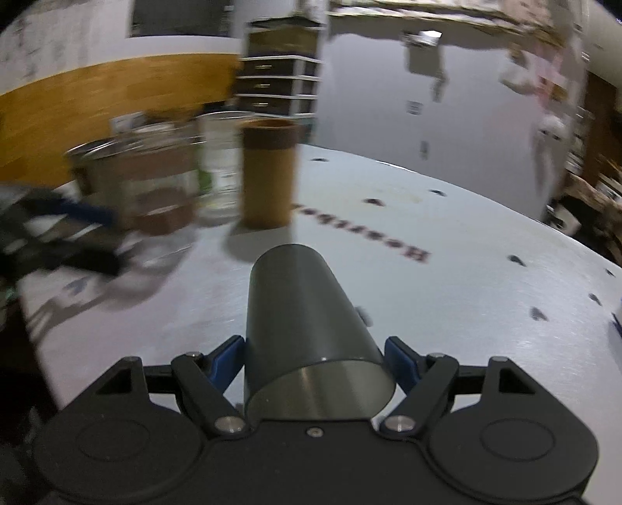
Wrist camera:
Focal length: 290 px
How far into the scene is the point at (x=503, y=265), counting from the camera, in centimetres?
32.9
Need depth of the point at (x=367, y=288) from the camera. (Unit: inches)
10.6
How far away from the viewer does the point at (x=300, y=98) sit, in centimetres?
109.5
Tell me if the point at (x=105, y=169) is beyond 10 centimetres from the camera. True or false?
true
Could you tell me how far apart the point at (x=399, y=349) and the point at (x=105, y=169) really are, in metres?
0.325
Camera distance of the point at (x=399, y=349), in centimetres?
10.9
